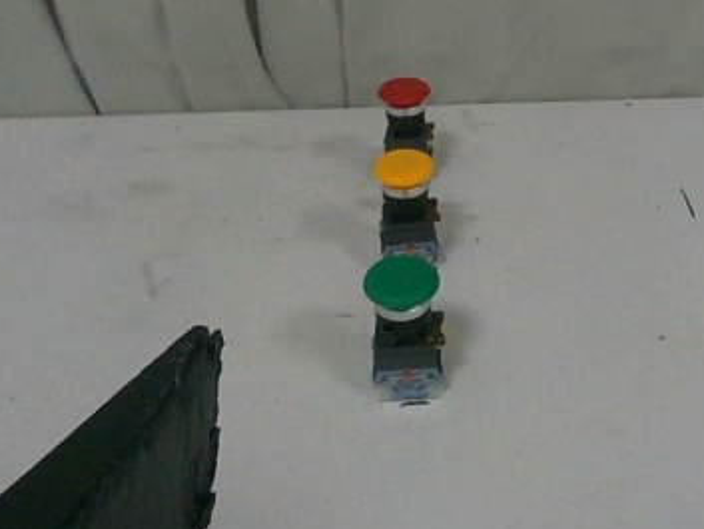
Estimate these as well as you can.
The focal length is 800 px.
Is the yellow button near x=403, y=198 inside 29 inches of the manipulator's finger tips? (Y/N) Y
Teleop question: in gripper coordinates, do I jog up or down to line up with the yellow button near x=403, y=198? down
